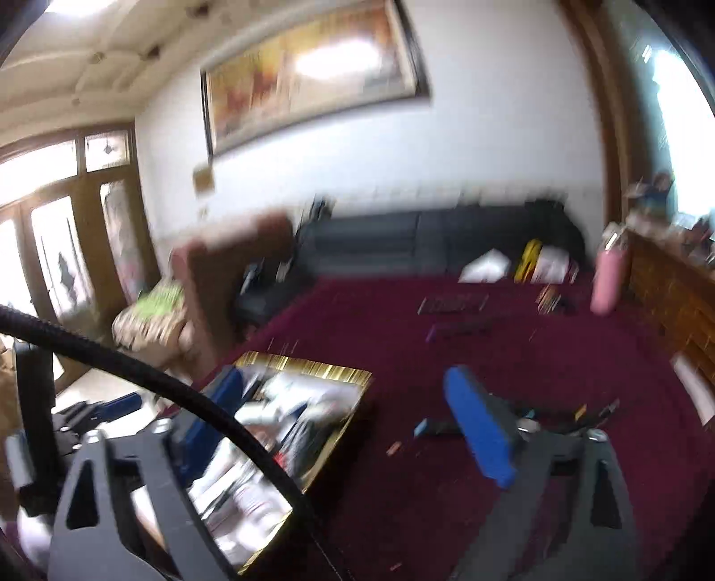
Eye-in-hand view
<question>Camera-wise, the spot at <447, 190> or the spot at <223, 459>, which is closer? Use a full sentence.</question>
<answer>When the spot at <447, 190> and the spot at <223, 459> are compared by distance to the camera, the closer is the spot at <223, 459>.</answer>
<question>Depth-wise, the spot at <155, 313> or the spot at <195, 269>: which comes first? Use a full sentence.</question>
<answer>Weighing the spot at <155, 313> against the spot at <195, 269> for camera distance, the nearer is the spot at <195, 269>.</answer>
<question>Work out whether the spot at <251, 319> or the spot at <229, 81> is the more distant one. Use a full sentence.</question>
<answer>Seen from the camera, of the spot at <251, 319> and the spot at <229, 81> the further one is the spot at <229, 81>.</answer>
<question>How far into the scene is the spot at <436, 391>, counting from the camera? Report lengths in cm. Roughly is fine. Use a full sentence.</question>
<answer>The estimated depth of the spot at <436, 391> from the camera is 36 cm.</answer>
